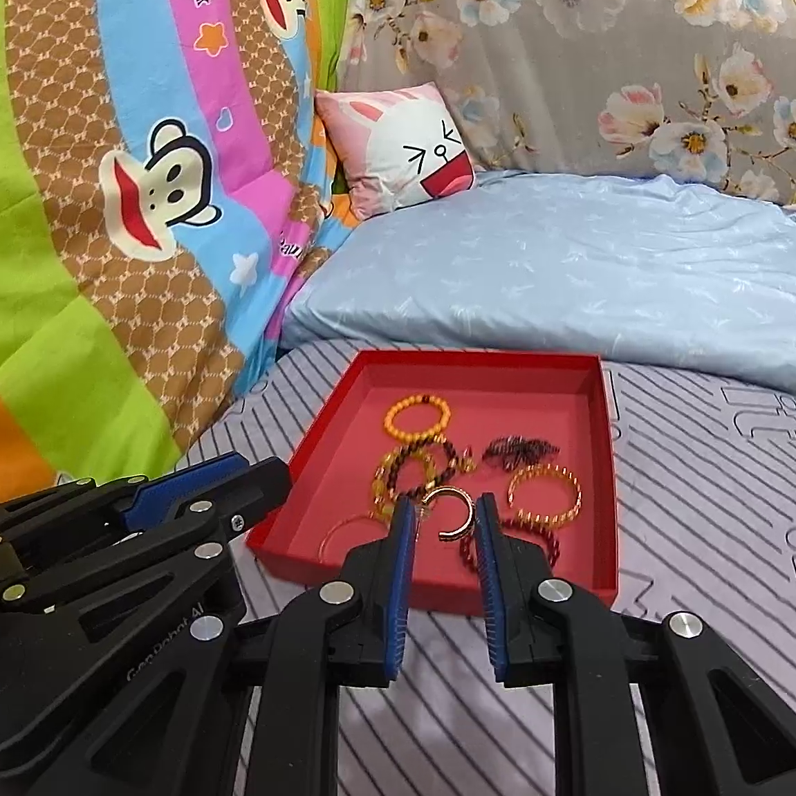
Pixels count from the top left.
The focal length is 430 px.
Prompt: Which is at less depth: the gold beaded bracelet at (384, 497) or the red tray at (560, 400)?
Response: The gold beaded bracelet

